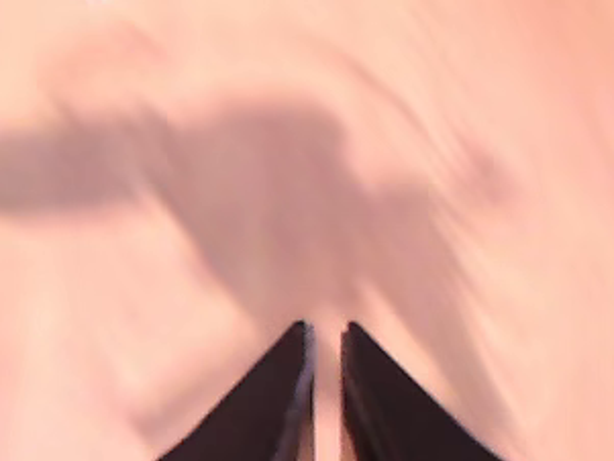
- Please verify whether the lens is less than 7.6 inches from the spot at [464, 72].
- no
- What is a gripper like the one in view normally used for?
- Grasping and holding objects
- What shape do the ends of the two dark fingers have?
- They narrow to blunt tips, with slanted outer edges.
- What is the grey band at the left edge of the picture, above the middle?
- Part of a shadow
